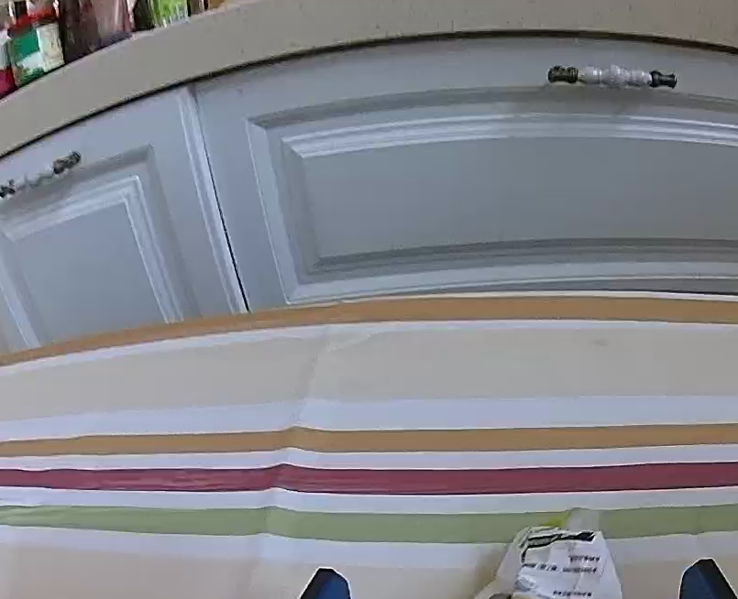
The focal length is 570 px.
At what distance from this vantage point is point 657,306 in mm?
257

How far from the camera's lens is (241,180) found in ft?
1.88

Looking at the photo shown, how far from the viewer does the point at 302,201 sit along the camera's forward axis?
0.58 m

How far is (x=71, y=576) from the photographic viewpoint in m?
0.17

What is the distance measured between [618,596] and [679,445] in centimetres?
9.3

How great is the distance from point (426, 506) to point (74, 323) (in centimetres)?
63.1

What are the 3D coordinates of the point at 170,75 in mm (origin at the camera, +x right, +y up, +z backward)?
(-203, 225, -501)

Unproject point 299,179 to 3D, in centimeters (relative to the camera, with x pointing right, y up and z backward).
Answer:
(-7.4, 12.3, -56.8)

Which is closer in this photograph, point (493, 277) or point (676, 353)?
point (676, 353)

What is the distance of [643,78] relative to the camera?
44.7 centimetres

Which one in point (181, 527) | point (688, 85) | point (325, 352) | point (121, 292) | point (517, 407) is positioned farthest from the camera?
point (121, 292)

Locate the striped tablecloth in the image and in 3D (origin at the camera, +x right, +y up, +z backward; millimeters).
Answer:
(138, 551), at (-89, -84, -179)

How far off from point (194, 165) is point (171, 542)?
0.45 meters

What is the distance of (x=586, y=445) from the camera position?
184 millimetres

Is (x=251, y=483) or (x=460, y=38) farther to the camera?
(x=460, y=38)

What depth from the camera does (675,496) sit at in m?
0.16

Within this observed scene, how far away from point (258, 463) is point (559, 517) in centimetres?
11.4

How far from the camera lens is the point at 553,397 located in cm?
20.9
